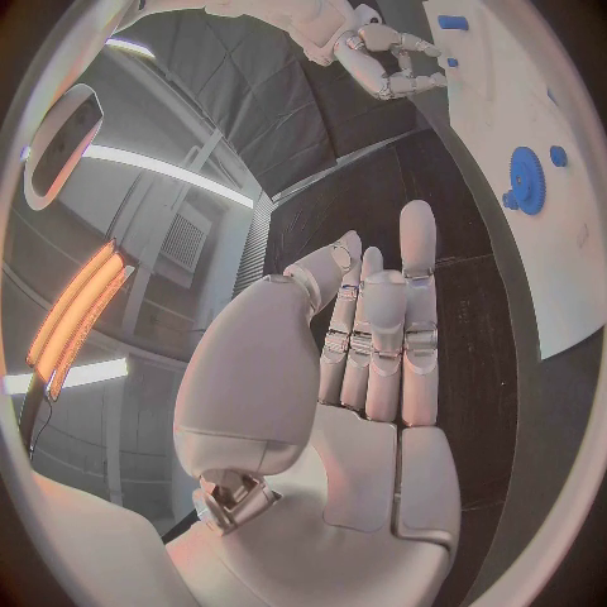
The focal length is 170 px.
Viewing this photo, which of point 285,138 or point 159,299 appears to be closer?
point 285,138

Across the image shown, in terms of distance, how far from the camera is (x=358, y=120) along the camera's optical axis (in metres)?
0.917

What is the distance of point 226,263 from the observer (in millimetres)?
1635

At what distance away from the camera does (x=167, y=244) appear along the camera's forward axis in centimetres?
143.4

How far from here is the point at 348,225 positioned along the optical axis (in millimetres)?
924

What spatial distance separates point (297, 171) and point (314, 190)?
0.207 meters

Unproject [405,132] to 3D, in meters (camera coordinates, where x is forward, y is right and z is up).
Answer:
(0.899, 0.738, 1.035)

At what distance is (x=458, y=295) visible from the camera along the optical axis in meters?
0.562

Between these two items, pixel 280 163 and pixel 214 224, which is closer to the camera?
pixel 280 163

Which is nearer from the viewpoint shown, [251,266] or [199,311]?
[251,266]

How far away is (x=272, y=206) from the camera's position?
1.462 metres

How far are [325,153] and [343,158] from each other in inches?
5.94

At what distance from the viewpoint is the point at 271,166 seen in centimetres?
118.6

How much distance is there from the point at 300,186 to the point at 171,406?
202.8 centimetres

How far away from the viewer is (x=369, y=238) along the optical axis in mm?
831

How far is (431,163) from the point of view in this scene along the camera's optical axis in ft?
2.379

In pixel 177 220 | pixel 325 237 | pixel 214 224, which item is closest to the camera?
pixel 325 237

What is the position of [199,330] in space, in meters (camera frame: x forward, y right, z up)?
(1.615, -1.151, -0.220)

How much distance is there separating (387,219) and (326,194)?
1.627 feet

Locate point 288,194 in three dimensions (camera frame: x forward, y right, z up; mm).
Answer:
(1383, -154, 784)

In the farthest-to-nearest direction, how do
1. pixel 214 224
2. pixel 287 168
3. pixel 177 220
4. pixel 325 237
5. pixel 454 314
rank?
pixel 214 224, pixel 177 220, pixel 287 168, pixel 325 237, pixel 454 314

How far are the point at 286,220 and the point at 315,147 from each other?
51.1 cm

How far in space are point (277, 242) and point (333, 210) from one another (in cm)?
45.4
